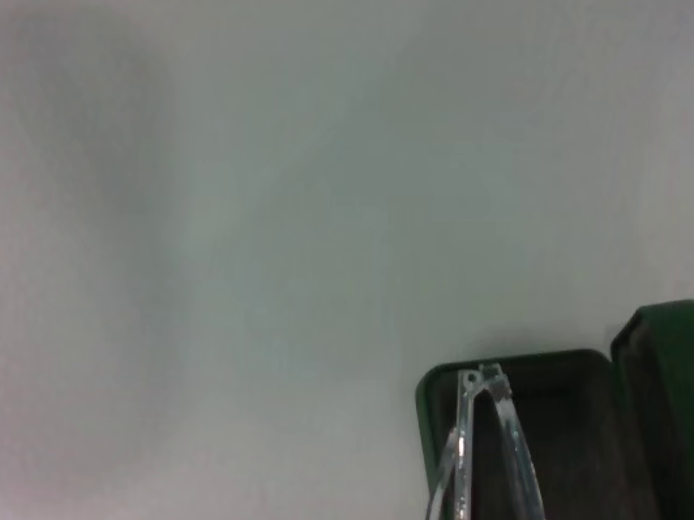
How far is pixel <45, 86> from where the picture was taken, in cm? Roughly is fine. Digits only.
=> 28
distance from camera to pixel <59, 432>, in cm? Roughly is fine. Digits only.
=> 24
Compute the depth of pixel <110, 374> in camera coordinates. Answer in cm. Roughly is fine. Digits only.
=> 25
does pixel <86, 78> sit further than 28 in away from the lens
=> no
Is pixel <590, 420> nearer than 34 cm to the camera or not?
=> yes
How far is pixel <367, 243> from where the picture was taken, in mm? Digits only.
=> 274
